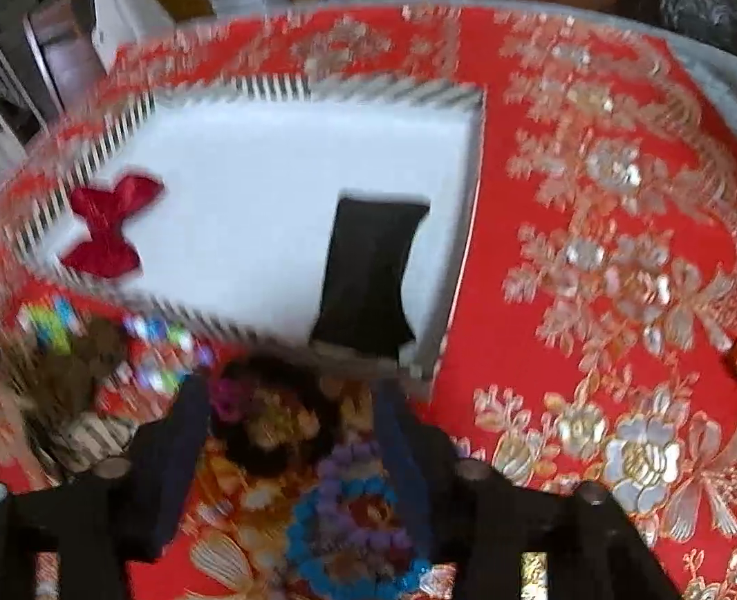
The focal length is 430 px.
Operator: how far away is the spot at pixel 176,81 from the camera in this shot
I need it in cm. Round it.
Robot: 45 cm.
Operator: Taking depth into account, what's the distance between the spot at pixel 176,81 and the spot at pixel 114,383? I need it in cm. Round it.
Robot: My estimate is 42 cm.
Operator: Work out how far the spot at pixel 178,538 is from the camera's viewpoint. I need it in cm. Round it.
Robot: Roughly 17 cm from the viewpoint.
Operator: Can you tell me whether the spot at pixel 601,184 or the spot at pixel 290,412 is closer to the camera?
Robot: Going with the spot at pixel 290,412.
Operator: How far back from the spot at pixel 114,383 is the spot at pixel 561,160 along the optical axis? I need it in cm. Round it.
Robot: I'd say 6 cm.
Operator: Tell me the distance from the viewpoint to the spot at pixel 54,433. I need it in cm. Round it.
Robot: Close to 18 cm.
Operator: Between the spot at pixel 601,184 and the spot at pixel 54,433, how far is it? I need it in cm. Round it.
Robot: They're about 39 cm apart.
